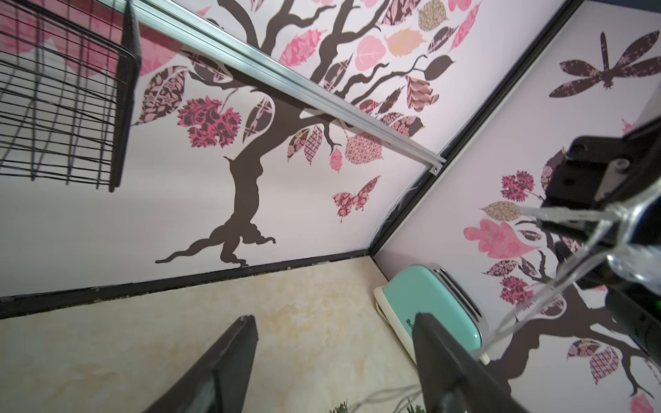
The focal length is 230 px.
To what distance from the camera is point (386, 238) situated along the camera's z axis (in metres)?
0.960

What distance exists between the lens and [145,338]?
0.362m

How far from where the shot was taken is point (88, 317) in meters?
0.345

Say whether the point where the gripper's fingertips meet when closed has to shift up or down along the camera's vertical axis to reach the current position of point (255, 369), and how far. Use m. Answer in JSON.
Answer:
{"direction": "down", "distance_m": 0.237}

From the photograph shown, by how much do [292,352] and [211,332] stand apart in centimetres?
16.3

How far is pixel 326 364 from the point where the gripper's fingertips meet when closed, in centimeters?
48.8

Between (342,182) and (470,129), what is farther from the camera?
(470,129)

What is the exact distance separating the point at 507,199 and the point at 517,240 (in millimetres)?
116

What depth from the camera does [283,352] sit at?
464mm

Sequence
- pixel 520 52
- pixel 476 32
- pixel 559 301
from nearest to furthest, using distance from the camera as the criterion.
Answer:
pixel 476 32, pixel 559 301, pixel 520 52

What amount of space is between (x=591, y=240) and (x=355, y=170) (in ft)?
1.648

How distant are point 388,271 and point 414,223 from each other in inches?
8.62

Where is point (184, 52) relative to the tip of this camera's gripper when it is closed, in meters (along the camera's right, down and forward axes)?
(-0.177, -0.212, 0.179)

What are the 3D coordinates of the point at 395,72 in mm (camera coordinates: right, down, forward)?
(128, -243, 477)

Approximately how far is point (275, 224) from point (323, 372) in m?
0.321

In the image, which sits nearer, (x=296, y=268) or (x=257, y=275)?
(x=257, y=275)

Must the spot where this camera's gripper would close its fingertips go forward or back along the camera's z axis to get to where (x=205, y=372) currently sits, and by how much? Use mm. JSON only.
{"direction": "back", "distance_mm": 29}

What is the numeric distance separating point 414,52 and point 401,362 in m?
0.697

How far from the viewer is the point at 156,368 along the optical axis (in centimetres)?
34.5

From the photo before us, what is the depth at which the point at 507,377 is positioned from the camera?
67.4 centimetres

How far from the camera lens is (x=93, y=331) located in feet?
1.103

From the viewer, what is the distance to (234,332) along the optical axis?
0.270 feet

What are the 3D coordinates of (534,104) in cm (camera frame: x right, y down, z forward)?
(58.9, -25.8, 67.7)

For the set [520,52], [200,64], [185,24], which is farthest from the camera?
[520,52]

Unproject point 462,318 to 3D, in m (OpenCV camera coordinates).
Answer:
(0.322, 0.279, 0.573)

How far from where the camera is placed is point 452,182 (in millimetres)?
814

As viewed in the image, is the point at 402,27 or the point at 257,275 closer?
the point at 402,27
